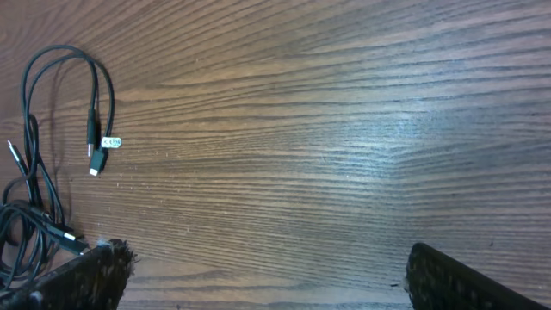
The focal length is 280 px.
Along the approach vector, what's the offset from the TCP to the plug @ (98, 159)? approx. 0.185 m
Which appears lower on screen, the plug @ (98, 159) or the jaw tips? the jaw tips
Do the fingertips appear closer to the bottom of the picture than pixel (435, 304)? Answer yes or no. no
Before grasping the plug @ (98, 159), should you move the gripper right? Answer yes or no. no
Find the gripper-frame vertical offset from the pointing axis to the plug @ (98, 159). 0.054 m down
